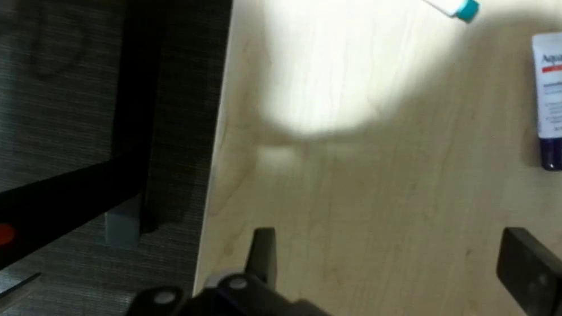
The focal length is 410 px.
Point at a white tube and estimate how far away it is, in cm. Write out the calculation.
Pixel: (554, 45)
Edge pixels: (554, 33), (554, 170)
Size in pixels = 170 - 33 = 137 px
Real size: about 8.4 cm
Depth = focal length * real size / size in pixels = 410 * 8.4 / 137 = 25.1 cm
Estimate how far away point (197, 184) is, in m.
1.05
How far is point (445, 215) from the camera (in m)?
0.28
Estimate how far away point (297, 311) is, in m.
0.10
